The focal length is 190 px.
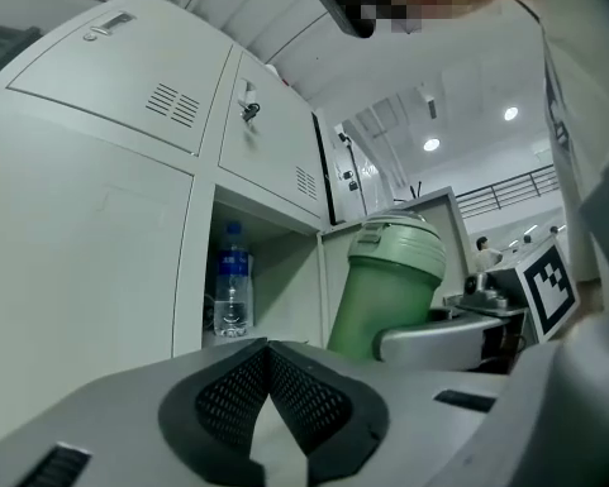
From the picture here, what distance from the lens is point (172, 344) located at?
137 mm

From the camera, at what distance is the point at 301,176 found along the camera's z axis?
1.299 ft

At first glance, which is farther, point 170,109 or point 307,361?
point 170,109

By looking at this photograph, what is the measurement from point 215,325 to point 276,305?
176 millimetres

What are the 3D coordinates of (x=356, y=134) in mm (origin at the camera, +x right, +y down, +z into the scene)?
(1283, -2534, 4158)

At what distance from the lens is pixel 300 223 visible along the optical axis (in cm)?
35.6

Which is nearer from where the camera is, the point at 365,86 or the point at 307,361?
the point at 307,361

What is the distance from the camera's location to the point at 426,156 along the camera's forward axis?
16.030 feet

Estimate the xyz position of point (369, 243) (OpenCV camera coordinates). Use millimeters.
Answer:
(52, 0, 155)

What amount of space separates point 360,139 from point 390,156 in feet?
4.449

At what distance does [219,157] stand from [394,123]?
548.7cm

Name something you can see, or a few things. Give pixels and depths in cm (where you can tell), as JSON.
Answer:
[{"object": "water bottle", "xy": [231, 282]}, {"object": "green shaker bottle", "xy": [384, 285], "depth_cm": 14.3}]

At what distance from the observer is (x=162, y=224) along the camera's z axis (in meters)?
0.153

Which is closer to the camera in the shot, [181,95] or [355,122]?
[181,95]

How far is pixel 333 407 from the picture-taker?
0.055 meters

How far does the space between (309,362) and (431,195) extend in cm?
30.5

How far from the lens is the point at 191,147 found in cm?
19.6

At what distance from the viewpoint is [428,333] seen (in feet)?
0.366
